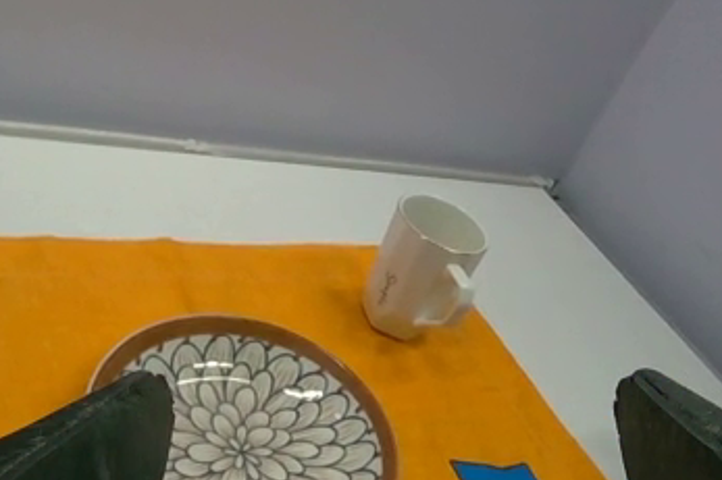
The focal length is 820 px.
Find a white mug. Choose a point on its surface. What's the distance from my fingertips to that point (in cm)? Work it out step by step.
Where the fingertips would meet: pixel (394, 387), depth ~ 14.9 cm
White mug: pixel (417, 287), depth ~ 67.4 cm
Ahead = object depth - fingertip depth = 67.4 - 14.9 = 52.5 cm
Right of the fingertips ~ -0.2 cm
Down from the fingertips ~ -2.5 cm
Distance = sqrt(ahead**2 + right**2 + down**2) = sqrt(52.5**2 + (-0.2)**2 + (-2.5)**2) = 52.6 cm
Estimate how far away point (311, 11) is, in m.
0.808
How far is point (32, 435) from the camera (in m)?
0.109
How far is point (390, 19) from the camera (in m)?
0.861
